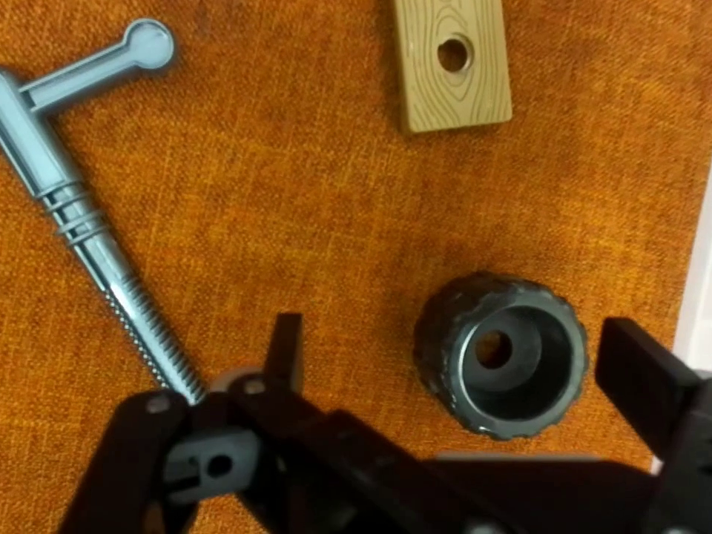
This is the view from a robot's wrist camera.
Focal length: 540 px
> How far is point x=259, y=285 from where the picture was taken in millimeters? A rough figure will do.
190
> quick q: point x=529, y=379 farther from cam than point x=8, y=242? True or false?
True.
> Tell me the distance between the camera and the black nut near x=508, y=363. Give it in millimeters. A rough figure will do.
204
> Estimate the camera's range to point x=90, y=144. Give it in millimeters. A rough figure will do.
175
